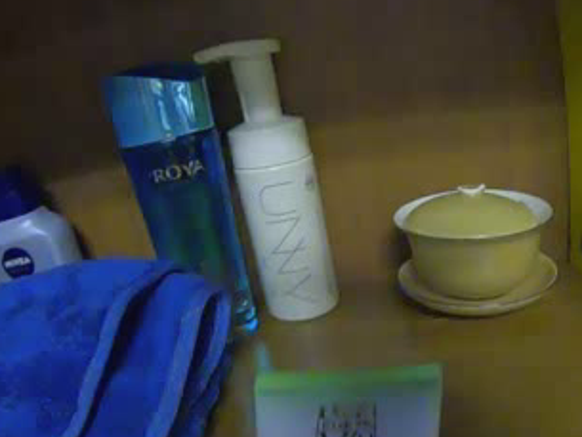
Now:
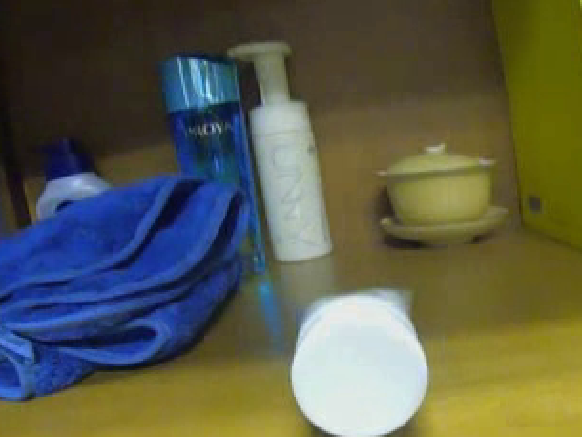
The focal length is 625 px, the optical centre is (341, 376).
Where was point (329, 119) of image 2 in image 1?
[332, 133]
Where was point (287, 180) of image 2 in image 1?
[280, 226]
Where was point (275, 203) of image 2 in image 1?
[267, 255]
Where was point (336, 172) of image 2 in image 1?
[342, 202]
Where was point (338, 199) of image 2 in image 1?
[345, 237]
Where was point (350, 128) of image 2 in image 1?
[359, 145]
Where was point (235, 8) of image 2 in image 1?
out of view
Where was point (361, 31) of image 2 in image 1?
[379, 17]
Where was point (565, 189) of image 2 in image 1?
out of view
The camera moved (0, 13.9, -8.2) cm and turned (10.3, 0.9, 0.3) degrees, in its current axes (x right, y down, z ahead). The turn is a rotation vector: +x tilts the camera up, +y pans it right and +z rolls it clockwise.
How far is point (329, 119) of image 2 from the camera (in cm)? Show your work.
In image 1: (332, 133)
Lens distortion: too large to triangulate
Estimated depth ≈ 48.8 cm
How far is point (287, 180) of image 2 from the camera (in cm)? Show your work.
In image 1: (280, 226)
Lens distortion: too large to triangulate
Estimated depth ≈ 46.6 cm
